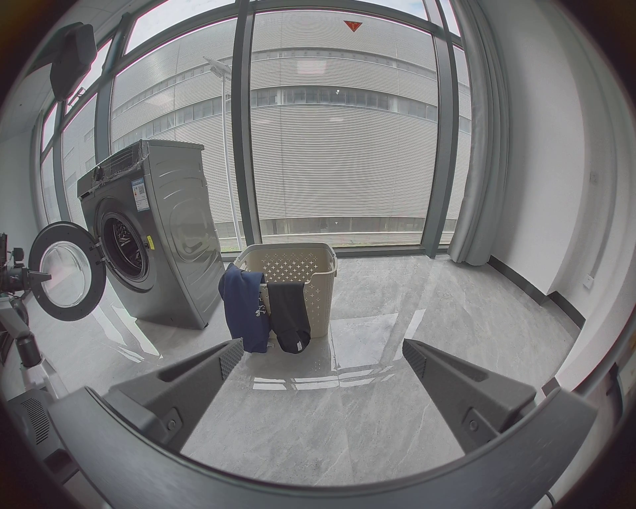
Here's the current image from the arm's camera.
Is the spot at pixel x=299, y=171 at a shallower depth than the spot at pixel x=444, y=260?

Yes

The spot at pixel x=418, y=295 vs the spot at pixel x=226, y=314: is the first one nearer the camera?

No

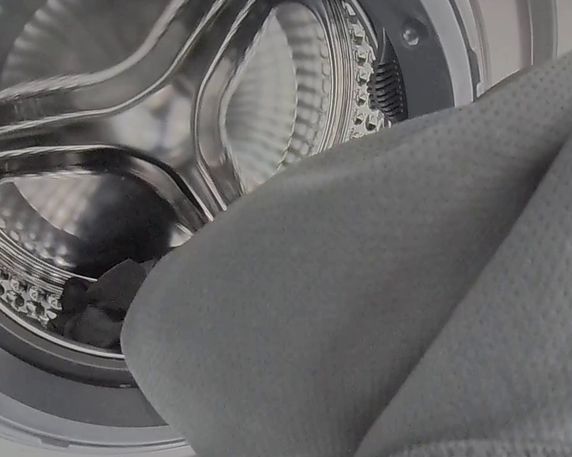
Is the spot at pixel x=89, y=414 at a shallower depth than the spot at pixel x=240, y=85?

Yes

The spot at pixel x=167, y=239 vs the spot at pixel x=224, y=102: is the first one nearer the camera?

No

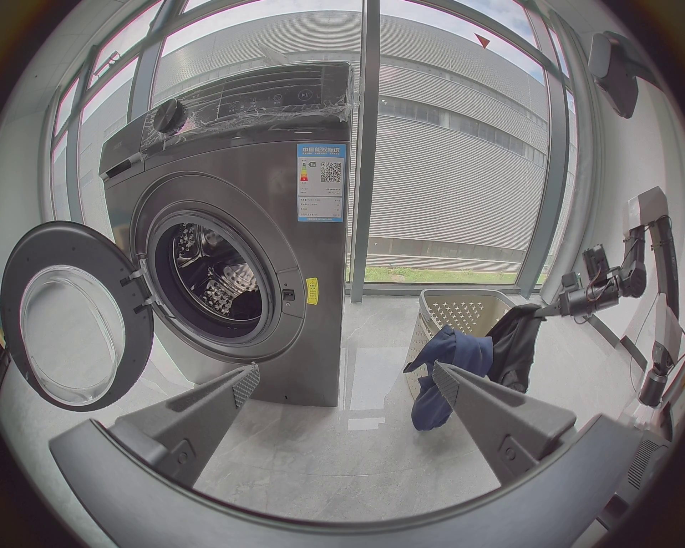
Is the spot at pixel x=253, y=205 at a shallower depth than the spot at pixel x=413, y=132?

Yes

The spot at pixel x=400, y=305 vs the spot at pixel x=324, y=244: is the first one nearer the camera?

No

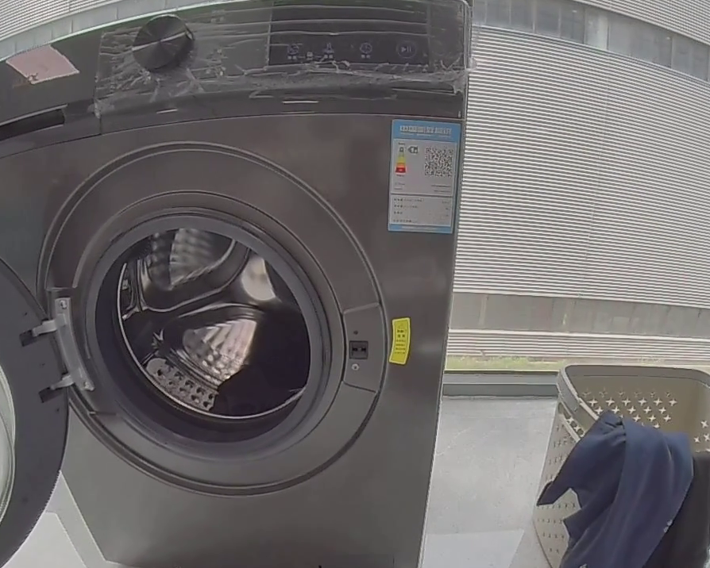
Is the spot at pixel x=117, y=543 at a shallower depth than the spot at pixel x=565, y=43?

Yes

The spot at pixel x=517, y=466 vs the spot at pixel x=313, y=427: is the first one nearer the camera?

No

